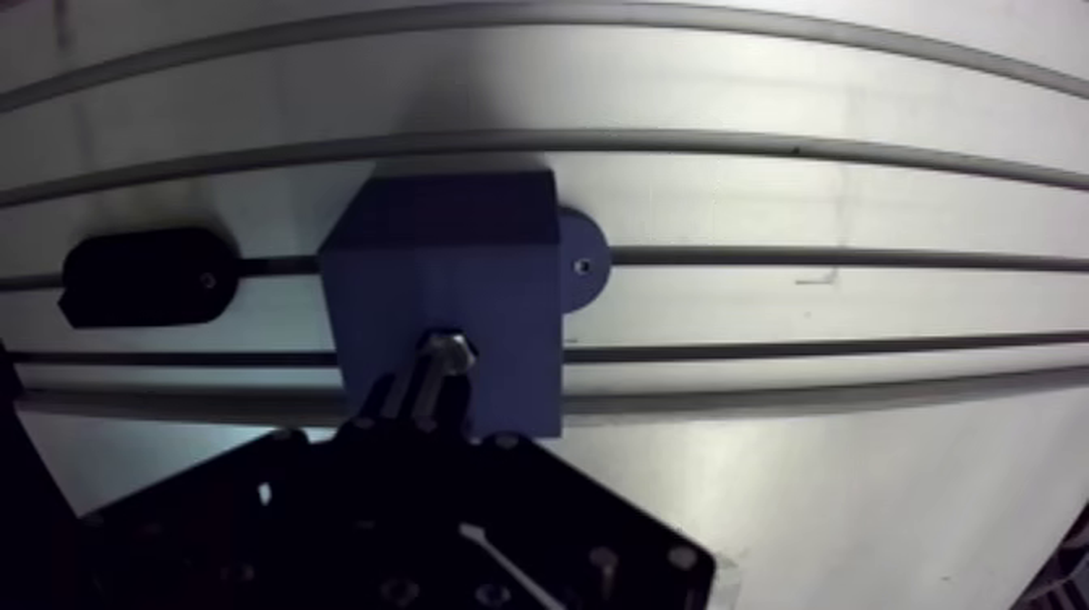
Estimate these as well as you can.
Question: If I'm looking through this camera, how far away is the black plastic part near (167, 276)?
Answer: 24.5 cm

